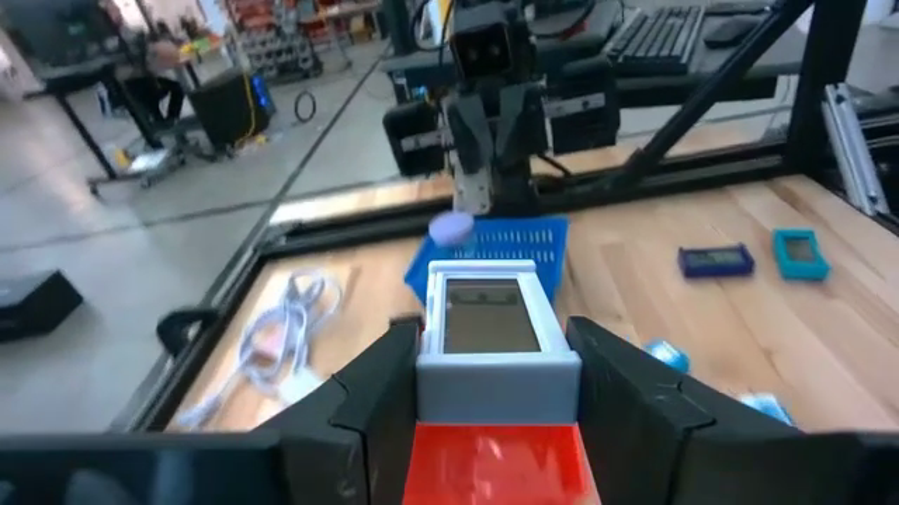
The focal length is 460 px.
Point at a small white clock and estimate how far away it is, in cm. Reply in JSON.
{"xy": [497, 366], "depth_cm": 9.2}
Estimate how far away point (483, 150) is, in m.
0.323
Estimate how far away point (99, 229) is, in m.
3.269
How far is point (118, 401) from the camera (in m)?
1.736
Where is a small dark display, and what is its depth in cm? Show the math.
Location: (488, 320)
Edges: (445, 316), (528, 316)
Size in pixels = 528 - 445 = 83 px
True size ≈ 2.1 cm
Distance from the camera = focal length · true size / size in pixels = 460 · 2.1 / 83 = 11.6 cm
